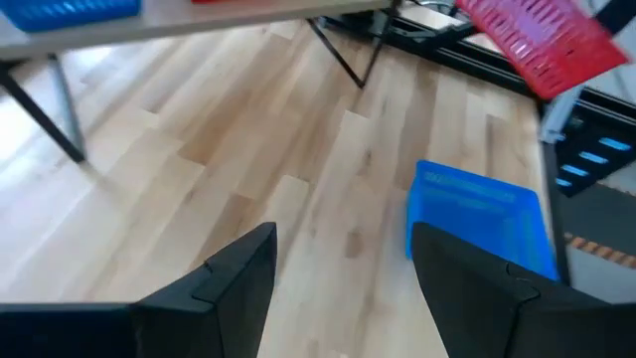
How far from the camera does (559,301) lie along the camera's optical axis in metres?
0.057

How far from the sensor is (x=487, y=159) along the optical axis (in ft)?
1.582

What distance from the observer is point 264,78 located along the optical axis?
48.2 centimetres

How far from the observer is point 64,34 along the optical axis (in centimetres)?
25.5

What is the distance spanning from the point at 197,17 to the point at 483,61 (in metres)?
0.524

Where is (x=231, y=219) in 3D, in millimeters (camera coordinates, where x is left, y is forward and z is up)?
(98, 354, -41)

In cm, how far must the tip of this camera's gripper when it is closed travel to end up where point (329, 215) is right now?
27.1

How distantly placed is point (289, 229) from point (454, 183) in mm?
207

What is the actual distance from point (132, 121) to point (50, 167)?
99 mm

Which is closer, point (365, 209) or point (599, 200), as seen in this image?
point (365, 209)

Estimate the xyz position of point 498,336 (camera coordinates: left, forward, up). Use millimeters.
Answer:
(-36, 65, -31)

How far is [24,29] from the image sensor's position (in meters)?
0.241

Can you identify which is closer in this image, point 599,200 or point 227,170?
point 227,170

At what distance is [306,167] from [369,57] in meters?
0.270

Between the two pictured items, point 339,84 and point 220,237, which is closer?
point 220,237

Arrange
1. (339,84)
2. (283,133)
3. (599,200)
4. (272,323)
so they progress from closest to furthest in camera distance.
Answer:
(272,323) → (283,133) → (339,84) → (599,200)

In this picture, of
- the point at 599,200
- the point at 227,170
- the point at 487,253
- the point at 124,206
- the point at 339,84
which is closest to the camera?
the point at 487,253

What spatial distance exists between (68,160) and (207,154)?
0.147m

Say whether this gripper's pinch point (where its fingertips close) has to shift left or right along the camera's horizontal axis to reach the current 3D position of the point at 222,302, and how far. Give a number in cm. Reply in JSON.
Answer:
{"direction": "left", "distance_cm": 2.8}

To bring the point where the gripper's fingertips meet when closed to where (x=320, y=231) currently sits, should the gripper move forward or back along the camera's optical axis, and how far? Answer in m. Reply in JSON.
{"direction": "forward", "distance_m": 0.258}

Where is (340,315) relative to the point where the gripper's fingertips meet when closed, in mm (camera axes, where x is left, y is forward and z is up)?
(-10, 212, -115)

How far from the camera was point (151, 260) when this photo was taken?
31.5 cm

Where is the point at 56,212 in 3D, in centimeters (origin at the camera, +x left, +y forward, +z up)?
(26.7, 32.1, -3.1)

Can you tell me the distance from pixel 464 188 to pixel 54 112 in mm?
505

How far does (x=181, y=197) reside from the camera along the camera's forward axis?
0.356 metres

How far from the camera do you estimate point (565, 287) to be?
0.064 meters

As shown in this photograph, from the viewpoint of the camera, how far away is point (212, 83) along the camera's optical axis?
457 millimetres
